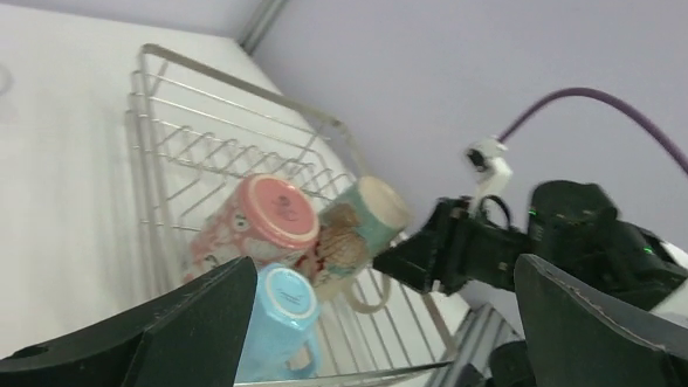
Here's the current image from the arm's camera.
teleop check: sideways distance from claw to the blue cup seen at <287, 310>? Tell me briefly.

Something like 7 cm left.

For alignment with the pink cup seen at <266, 222>, what lateral step should the arm take? Answer in a sentence.

It's 10 cm left.

Is the blue cup seen at <287, 310> still farther away than 20 cm along the line the tool tip is pointing?

No.

The mug seen at <367, 214>: how far in front of the fingers, along the direction the hand points? Tell me briefly.

22 cm more.

